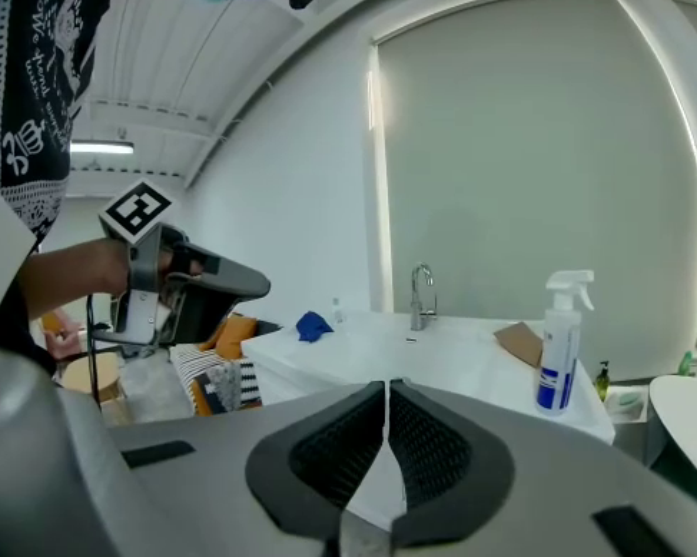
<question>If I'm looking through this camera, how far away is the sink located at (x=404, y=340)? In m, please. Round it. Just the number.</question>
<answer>0.74</answer>
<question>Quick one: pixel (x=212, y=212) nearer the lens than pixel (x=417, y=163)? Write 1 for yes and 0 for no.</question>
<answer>0</answer>
